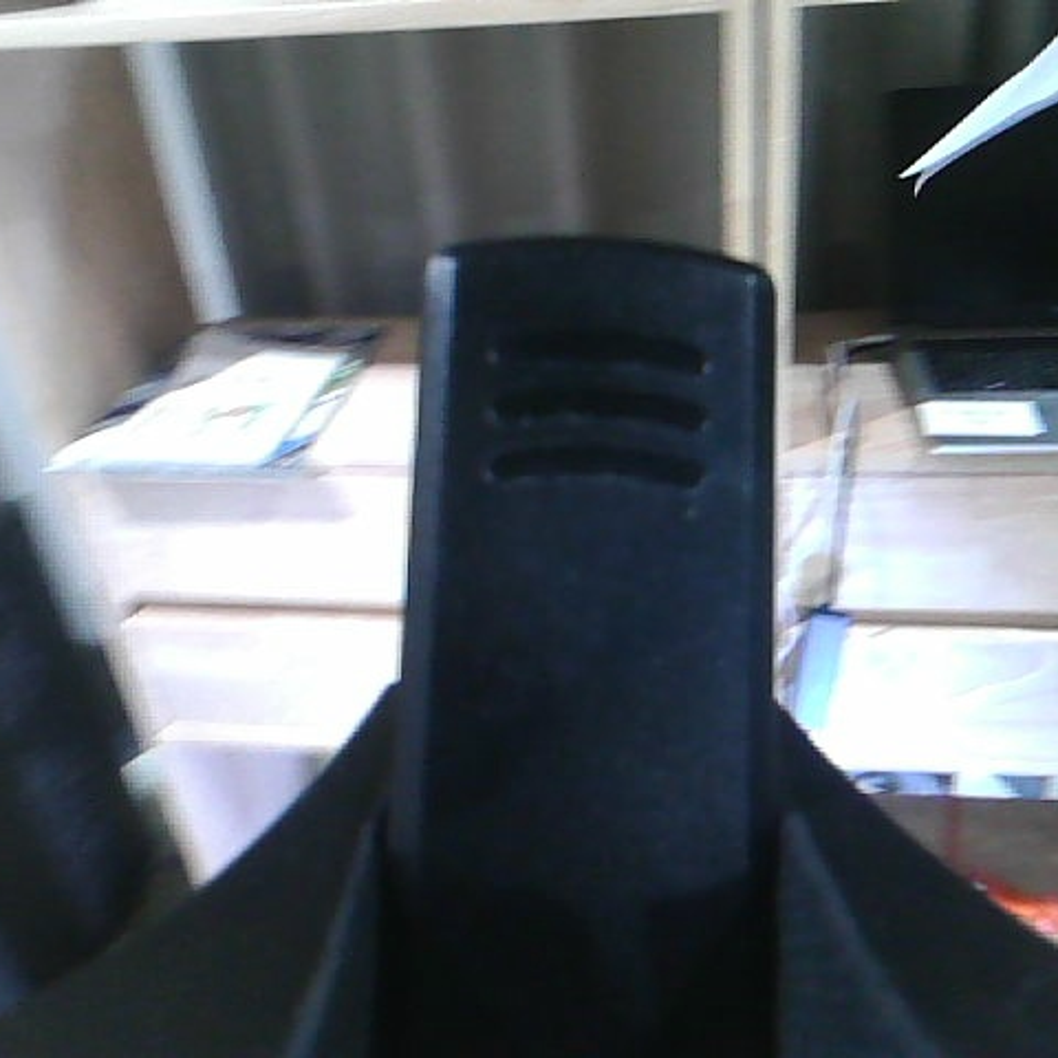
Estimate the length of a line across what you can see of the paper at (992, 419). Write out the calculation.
Actual size: about 9.3 cm
Edge pixels: (918, 419), (1043, 419)
Size in the image = 1043 - 918 = 125 px
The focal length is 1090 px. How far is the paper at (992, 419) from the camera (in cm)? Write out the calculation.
Distance from the camera = focal length * actual size / size in the image = 1090 * 9.3 / 125 = 81.1 cm
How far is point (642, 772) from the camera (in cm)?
9.4
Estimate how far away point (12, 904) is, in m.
1.180
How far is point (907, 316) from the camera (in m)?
0.999
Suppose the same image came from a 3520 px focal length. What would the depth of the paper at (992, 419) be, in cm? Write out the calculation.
Distance from the camera = focal length * actual size / size in the image = 3520 * 9.3 / 125 = 261.9 cm
